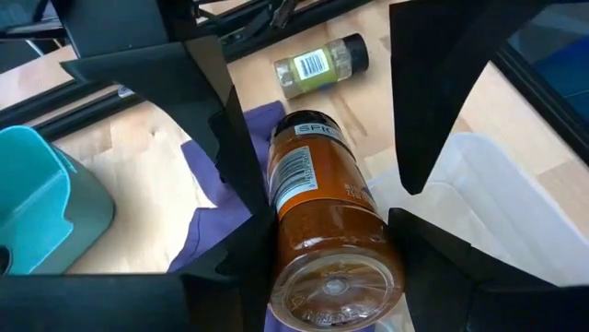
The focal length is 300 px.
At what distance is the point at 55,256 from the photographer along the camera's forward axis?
0.979 ft

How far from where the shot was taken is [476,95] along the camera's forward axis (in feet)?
1.064

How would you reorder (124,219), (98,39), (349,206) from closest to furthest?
(98,39) → (349,206) → (124,219)

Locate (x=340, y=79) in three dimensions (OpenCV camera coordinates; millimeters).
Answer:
(48, -100, 333)

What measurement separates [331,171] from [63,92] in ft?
1.558

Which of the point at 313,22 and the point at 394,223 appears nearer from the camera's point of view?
the point at 394,223

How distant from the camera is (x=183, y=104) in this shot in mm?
81

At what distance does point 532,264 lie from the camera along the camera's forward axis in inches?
10.00

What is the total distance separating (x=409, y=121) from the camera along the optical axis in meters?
0.106

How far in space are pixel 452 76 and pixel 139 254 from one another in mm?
345

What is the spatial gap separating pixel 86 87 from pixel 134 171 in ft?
0.524

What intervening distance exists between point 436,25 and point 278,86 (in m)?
0.303

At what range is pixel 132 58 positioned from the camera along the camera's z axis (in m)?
0.068

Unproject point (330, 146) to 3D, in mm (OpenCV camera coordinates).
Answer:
(13, -9, 117)

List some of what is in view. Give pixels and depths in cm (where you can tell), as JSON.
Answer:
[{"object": "yellow label", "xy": [320, 63], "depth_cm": 31.8}, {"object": "purple cloth", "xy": [222, 197]}, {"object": "brown spice jar", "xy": [322, 231], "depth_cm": 7.9}]

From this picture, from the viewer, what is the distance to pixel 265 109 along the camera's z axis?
1.149ft

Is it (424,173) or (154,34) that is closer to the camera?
(154,34)

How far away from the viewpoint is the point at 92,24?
0.065 meters
